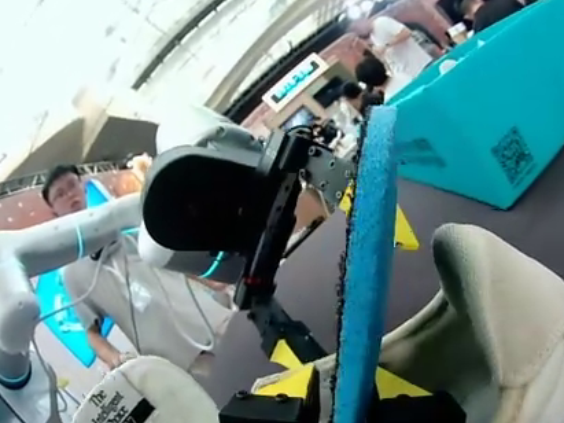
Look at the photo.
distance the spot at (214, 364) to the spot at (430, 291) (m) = 0.59
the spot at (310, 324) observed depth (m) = 0.39
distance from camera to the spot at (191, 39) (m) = 4.77
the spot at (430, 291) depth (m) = 0.23
